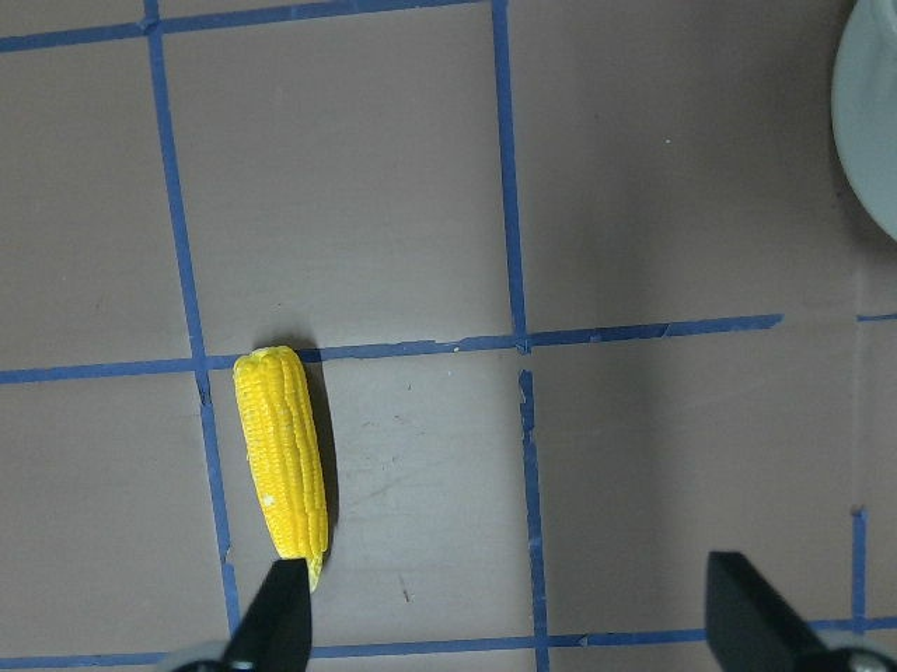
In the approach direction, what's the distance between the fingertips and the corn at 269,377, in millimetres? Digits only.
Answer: 290
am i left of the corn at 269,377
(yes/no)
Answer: No
